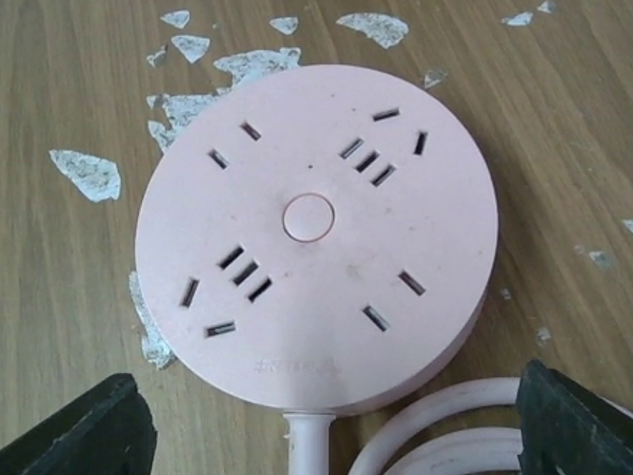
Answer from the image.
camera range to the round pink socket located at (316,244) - 0.150 metres.
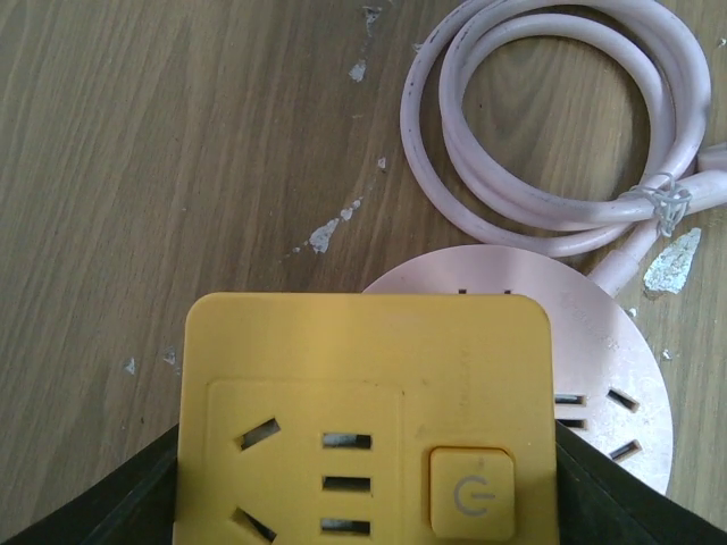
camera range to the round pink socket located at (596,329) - 0.126 metres.
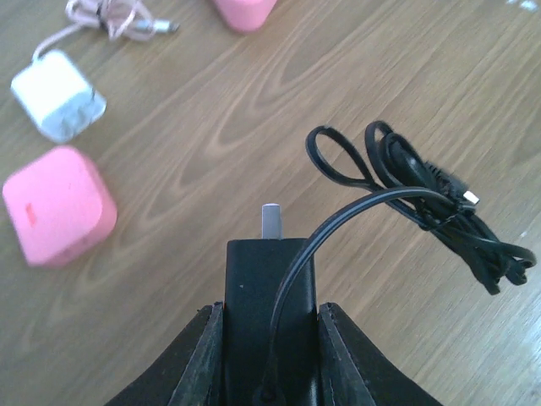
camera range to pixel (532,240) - 0.172 metres.
